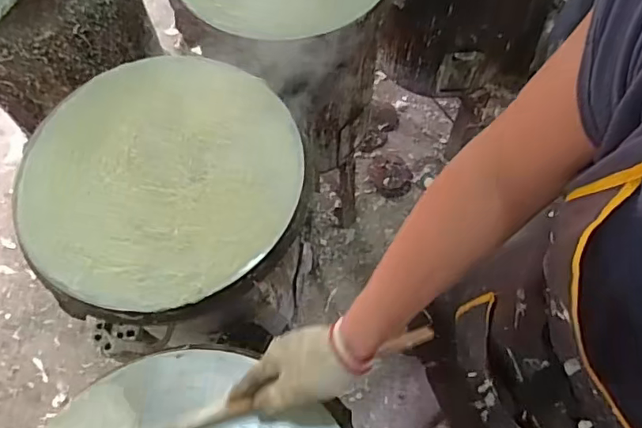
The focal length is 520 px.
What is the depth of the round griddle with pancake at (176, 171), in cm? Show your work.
Edges: (14, 187), (304, 187)
Real size ≈ 39.8 cm
Size in the image = 304 - 14 = 290 px
Distance = focal length × real size / size in the image = 520 × 39.8 / 290 = 71.4 cm
